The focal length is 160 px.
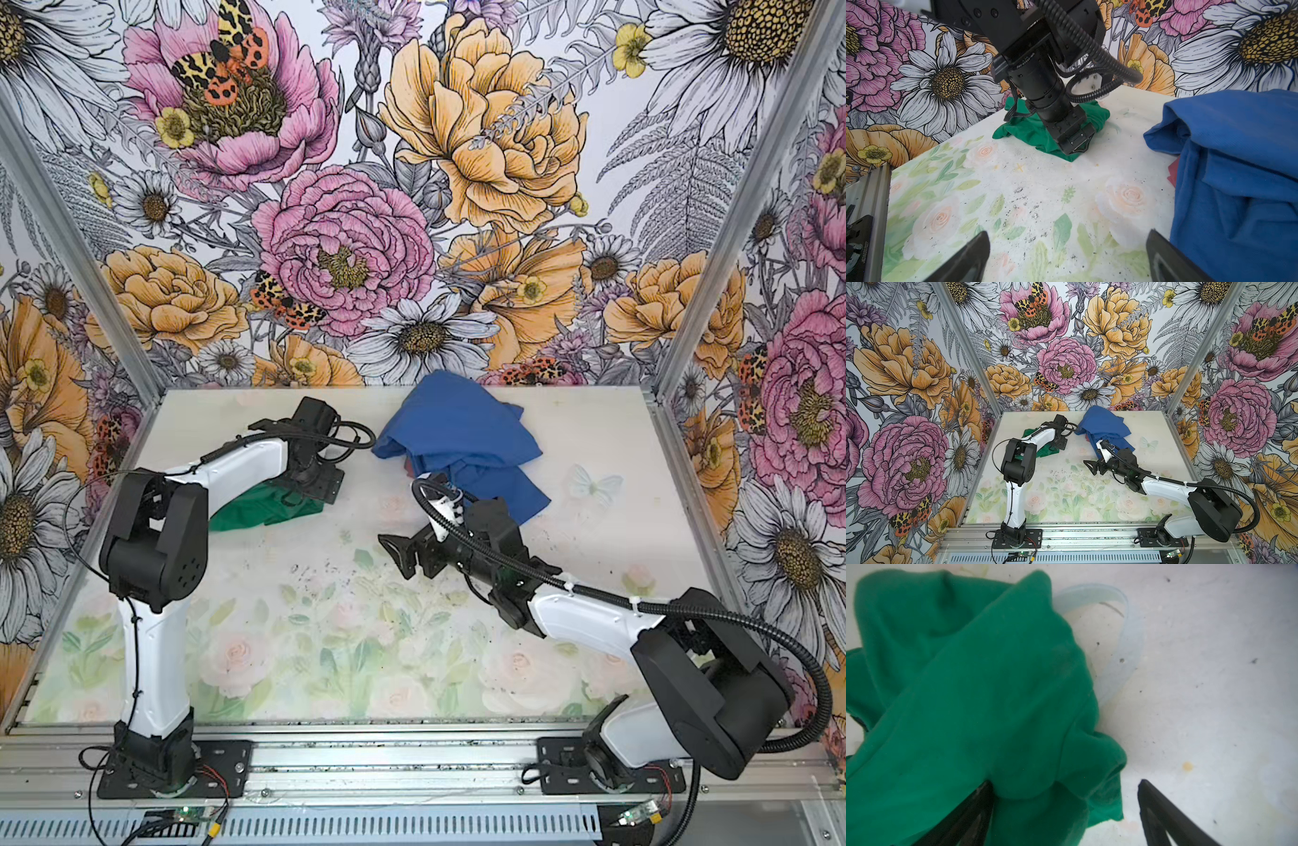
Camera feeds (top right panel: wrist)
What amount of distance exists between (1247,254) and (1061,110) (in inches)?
10.55

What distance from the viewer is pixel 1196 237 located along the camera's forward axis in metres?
0.194

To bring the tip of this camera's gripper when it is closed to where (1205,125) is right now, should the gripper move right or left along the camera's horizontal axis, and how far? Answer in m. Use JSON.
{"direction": "right", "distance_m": 0.137}

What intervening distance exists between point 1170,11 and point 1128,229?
45.6cm

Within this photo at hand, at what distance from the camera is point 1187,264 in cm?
6.7

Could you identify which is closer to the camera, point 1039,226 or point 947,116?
point 1039,226

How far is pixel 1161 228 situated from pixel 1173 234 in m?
0.025

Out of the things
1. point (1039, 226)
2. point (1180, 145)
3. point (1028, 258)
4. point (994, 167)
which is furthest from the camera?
point (994, 167)

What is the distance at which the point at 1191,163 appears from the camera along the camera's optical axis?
0.214 metres

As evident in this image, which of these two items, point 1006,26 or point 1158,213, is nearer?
point 1006,26

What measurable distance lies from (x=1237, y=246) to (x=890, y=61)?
737 millimetres

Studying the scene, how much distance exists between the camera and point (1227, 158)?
0.561ft

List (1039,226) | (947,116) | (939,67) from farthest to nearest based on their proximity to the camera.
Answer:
(947,116) → (939,67) → (1039,226)

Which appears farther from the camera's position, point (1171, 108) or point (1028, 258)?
point (1028, 258)

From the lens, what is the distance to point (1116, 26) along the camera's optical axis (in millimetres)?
472

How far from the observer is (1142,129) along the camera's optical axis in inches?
14.43

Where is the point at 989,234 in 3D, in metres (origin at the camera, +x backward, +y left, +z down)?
(-0.268, 0.133, 0.137)

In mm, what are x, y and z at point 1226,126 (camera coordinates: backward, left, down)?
(-150, -151, -19)

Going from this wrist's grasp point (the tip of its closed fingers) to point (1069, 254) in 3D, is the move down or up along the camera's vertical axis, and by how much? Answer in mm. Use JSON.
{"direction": "down", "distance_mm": 92}

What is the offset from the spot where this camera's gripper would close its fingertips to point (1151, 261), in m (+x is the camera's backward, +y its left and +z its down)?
(0.007, -0.048, 0.008)

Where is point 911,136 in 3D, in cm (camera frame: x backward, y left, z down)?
(-48.2, 47.7, -3.6)

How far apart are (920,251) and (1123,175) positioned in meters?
0.379

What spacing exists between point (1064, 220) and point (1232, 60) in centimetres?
46.2

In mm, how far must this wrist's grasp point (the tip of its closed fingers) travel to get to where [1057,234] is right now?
171

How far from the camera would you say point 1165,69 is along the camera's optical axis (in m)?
0.436

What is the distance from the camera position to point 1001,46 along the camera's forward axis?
159 mm

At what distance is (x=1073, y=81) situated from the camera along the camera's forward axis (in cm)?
23.9
